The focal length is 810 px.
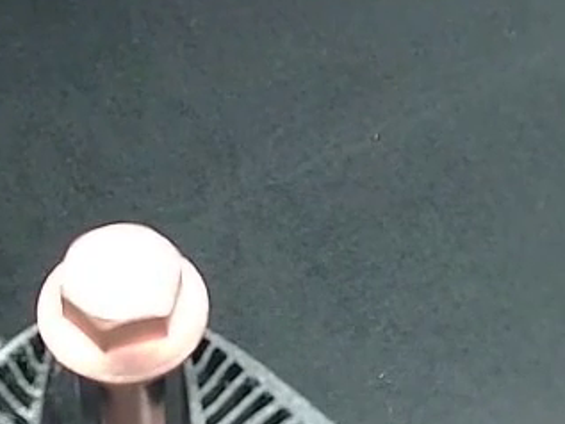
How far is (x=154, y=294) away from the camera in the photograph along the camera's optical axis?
101 mm

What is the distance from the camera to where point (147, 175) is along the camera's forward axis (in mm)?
307

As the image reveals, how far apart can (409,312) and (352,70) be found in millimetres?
110

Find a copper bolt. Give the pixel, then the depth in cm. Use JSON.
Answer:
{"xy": [122, 305], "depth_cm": 9.9}

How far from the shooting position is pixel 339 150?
0.350 meters

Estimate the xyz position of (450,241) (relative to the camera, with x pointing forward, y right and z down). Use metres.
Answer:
(0.358, 0.071, 0.013)

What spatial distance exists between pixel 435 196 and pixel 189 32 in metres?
0.128

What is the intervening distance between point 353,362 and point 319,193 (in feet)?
0.230

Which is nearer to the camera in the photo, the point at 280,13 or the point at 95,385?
the point at 95,385

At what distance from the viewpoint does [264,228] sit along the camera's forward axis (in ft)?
1.055

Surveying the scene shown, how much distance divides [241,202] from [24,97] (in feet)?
0.305

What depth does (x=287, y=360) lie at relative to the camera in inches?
12.11

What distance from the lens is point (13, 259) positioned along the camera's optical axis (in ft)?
0.901

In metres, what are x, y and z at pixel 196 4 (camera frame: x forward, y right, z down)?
(0.342, -0.036, -0.088)

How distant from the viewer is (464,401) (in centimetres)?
33.4

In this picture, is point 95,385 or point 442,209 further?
point 442,209

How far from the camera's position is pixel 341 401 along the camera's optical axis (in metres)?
0.312

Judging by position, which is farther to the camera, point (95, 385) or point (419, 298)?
point (419, 298)
